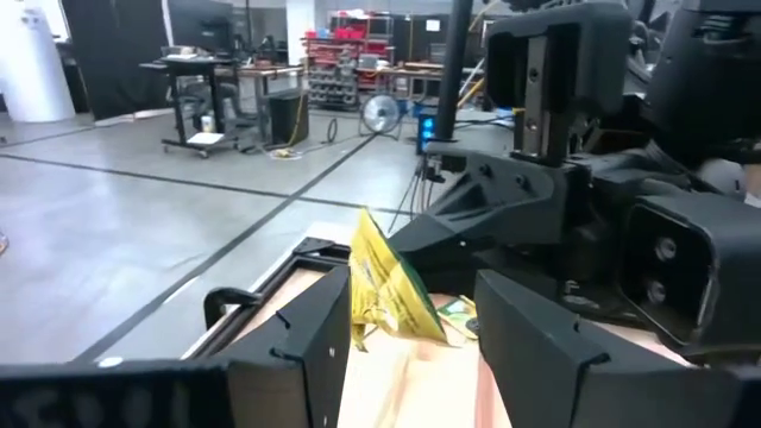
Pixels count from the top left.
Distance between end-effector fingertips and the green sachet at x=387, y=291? The green sachet at x=387, y=291 is 0.03 metres away.
